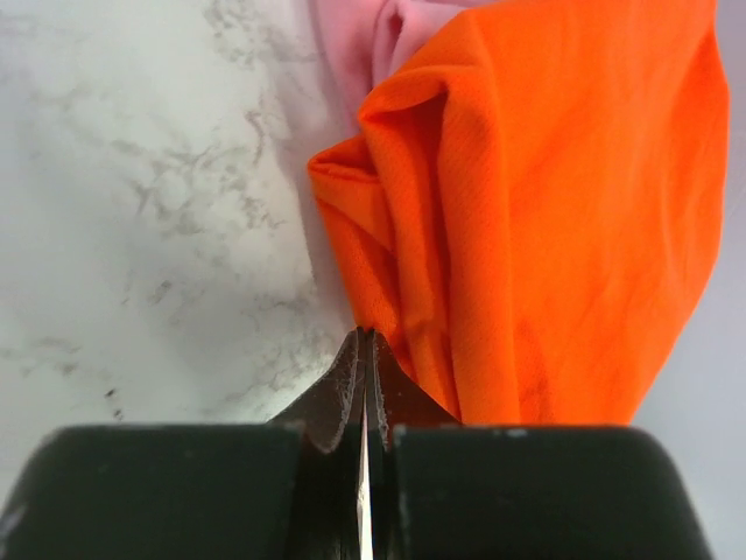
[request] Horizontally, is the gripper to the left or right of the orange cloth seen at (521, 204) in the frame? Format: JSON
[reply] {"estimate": "left"}
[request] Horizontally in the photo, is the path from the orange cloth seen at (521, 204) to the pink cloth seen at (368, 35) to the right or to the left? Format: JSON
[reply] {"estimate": "left"}
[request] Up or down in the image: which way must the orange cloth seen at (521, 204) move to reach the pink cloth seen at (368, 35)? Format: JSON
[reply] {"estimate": "up"}
